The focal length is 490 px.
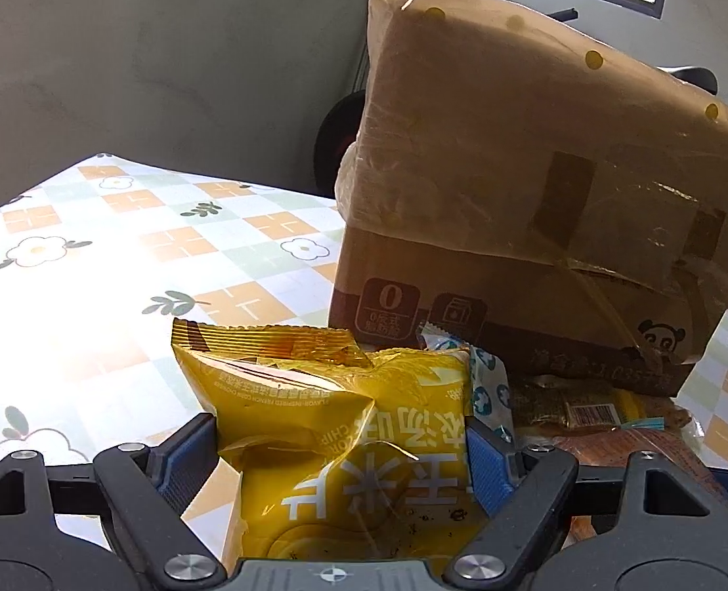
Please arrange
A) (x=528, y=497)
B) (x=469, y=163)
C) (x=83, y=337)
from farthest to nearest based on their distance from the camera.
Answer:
(x=83, y=337) → (x=469, y=163) → (x=528, y=497)

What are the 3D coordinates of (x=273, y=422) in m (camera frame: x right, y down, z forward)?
(-0.025, 0.035, 0.129)

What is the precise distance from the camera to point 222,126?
4.231ft

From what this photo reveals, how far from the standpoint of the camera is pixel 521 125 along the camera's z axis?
9.46 inches

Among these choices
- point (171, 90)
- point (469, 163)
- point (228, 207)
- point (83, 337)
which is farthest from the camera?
point (171, 90)

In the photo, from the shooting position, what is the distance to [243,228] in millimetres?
463

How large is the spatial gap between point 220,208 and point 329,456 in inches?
16.69

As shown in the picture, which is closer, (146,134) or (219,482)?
(219,482)

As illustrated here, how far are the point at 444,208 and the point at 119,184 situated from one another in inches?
16.04

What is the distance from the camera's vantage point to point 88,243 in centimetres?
38.3

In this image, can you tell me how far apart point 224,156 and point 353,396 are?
4.464ft

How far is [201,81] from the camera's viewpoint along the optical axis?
1.163m

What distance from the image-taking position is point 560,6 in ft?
3.816

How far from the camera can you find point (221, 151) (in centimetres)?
133.6

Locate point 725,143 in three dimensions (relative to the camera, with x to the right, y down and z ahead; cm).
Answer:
(22.4, -9.4, 23.1)

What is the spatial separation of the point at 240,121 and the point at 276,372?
1347 millimetres

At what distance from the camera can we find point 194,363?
0.462 ft

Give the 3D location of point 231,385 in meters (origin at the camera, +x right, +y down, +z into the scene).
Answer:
(-0.038, 0.026, 0.135)

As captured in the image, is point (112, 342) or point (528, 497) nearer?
point (528, 497)

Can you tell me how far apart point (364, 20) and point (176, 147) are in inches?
31.32

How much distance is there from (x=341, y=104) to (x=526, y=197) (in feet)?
4.138

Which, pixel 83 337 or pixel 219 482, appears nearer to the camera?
pixel 219 482

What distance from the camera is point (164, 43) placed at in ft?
3.338
